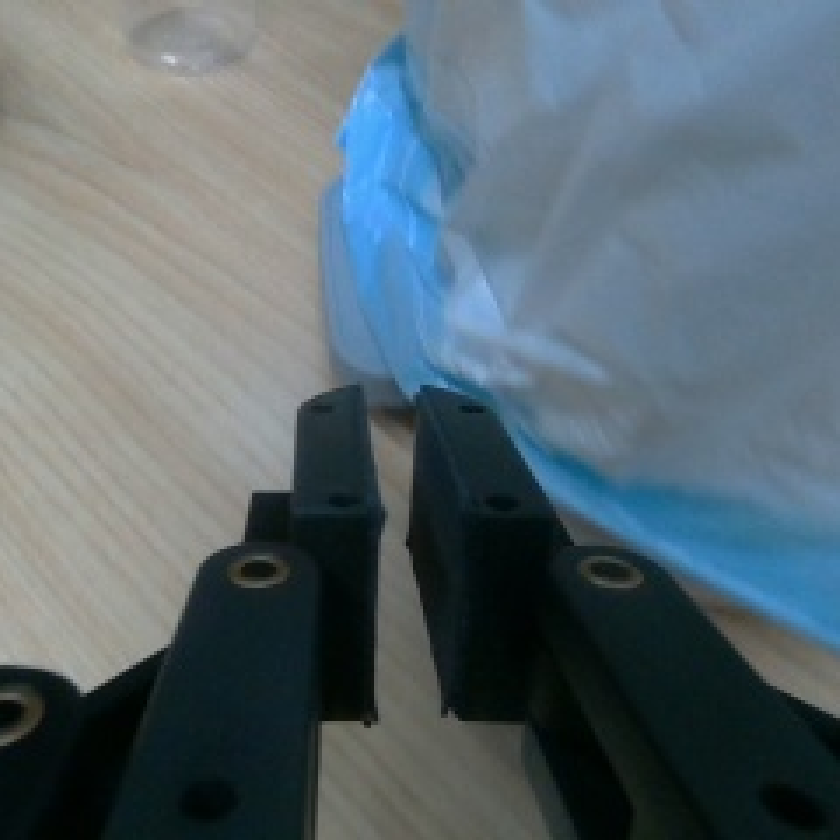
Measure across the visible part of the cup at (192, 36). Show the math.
Actual size ≈ 4.9 cm
Edges: (127, 36), (253, 36)
Apparent size = 253 − 127 = 126 px
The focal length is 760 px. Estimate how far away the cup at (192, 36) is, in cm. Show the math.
Distance from the camera = focal length × actual size ÷ apparent size = 760 × 4.9 ÷ 126 = 29.6 cm
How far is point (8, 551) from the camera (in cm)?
17.2
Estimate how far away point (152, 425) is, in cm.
19.1
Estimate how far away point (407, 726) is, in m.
0.150
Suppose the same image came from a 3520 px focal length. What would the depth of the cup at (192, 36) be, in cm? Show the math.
Distance from the camera = focal length × actual size ÷ apparent size = 3520 × 4.9 ÷ 126 = 136.9 cm
